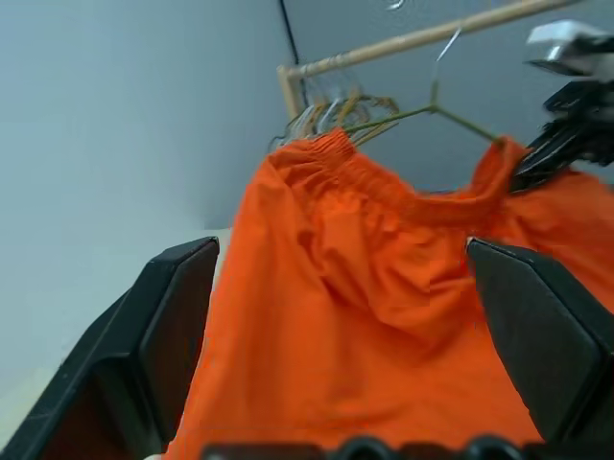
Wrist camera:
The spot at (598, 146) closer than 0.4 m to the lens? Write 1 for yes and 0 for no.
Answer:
1
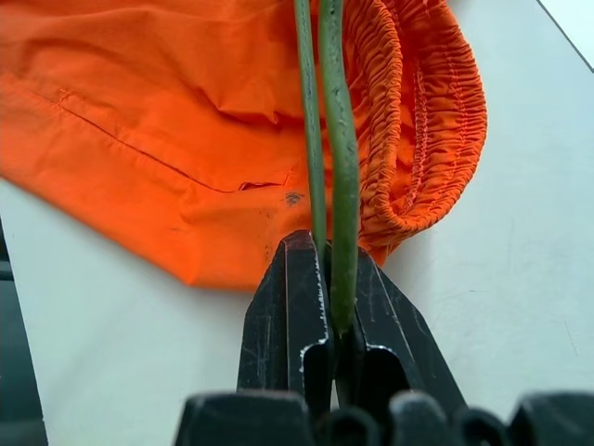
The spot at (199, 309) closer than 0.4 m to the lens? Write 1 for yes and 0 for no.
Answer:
1
